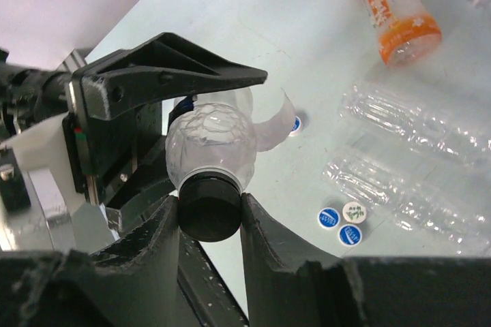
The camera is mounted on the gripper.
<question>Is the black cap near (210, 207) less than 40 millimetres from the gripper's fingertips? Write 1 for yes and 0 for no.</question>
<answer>1</answer>
